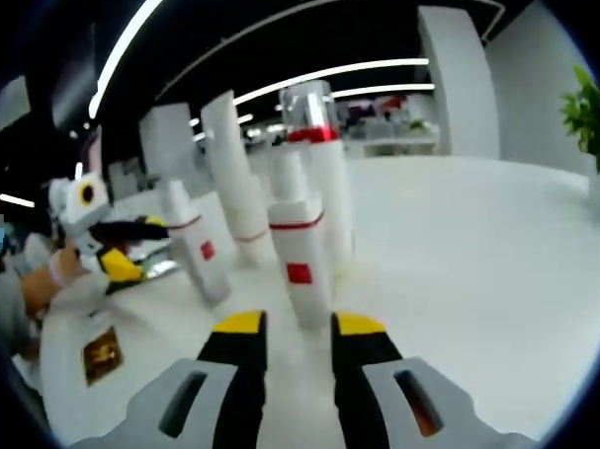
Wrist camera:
Q1. From the viewpoint of this shot, is the red-labelled bottle at (301, 260) under 7cm away? Return a boolean.
A1. False

Q2. How long would a straight line from the red-labelled bottle at (301, 260) to the spot at pixel (315, 100) be (cm)? Number only.
A2. 11.6

Q3. Can you tell if the spot at pixel (345, 273) is more than 30cm away from the camera? Return a boolean.
A3. False

Q4. I'd like the distance from the camera to the spot at pixel (306, 273). Give it in cm. Number only.
A4. 12.3

Q5. Between the spot at pixel (157, 346) and the spot at pixel (365, 111), what's closest to the camera?
A5. spot at pixel (157, 346)

